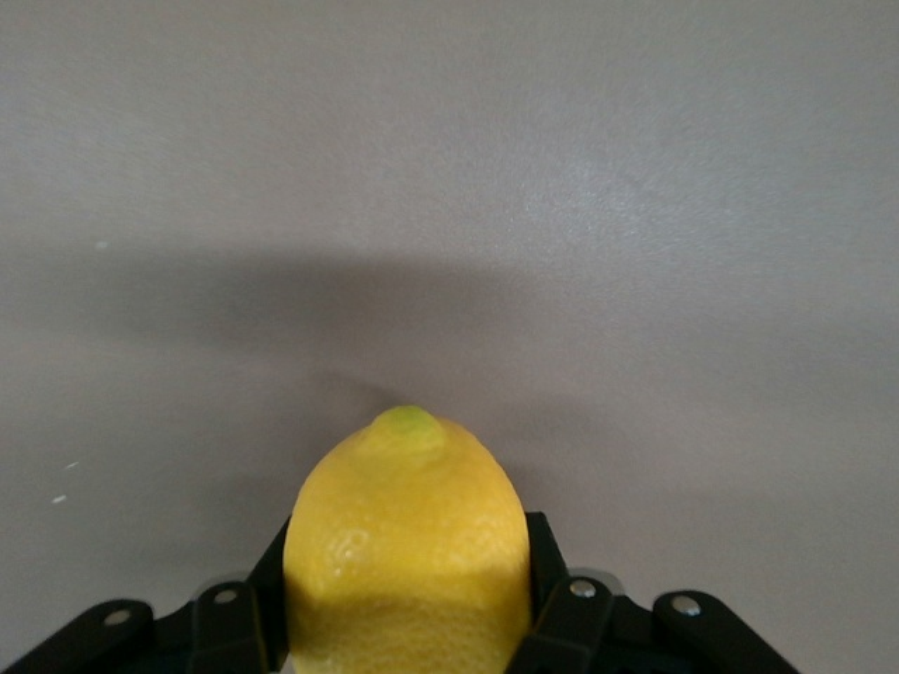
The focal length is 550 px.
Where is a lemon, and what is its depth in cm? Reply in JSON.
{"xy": [408, 575], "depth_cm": 10.3}
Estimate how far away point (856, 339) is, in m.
0.187
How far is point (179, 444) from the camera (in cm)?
20.0
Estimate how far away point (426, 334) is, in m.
0.191
